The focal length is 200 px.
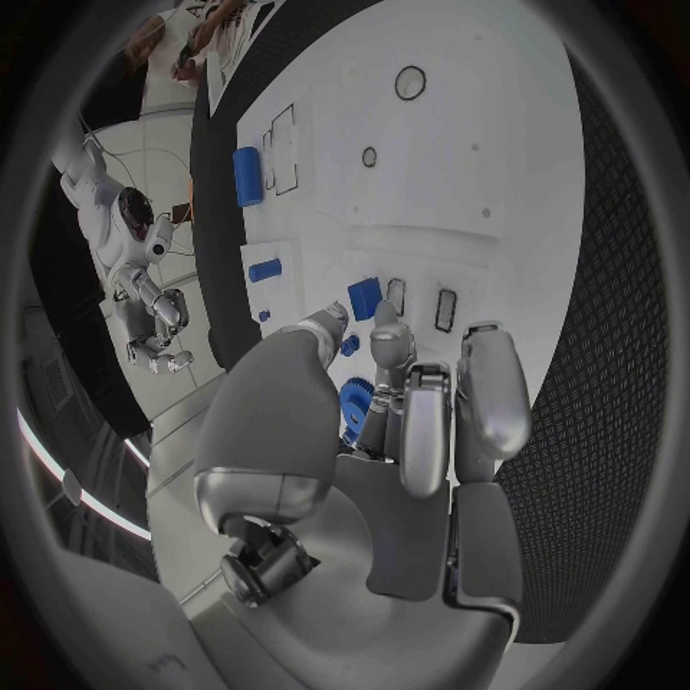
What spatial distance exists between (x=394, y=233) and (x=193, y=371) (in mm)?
2020

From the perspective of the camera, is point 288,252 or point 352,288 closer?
point 352,288

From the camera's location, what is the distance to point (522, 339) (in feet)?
0.319

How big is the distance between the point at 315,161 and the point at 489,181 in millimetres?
152

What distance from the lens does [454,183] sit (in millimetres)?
92

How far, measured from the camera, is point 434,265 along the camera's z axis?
119 millimetres

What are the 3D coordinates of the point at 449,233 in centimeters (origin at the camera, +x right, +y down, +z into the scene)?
(6.6, -5.9, 11.1)

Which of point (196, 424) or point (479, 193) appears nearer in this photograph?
point (479, 193)

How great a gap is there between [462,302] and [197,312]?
5.881 feet

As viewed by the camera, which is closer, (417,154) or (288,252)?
(417,154)

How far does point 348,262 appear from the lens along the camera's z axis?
16.4 centimetres

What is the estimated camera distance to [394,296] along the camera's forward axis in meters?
0.145

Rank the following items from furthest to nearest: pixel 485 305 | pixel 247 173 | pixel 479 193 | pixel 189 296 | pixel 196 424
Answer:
pixel 196 424, pixel 189 296, pixel 247 173, pixel 485 305, pixel 479 193

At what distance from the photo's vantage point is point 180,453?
145.7cm

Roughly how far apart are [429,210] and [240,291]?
0.420m

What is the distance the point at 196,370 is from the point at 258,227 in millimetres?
1823

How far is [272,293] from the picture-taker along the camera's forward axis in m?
0.259

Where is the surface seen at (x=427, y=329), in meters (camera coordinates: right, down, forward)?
(0.058, -0.009, 0.136)

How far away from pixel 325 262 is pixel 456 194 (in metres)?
0.131

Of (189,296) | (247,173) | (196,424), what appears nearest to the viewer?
(247,173)

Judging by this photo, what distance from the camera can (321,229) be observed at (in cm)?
18.1

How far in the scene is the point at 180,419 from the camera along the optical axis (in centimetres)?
190.6

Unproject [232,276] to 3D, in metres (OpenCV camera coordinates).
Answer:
(-0.285, -0.136, 0.421)
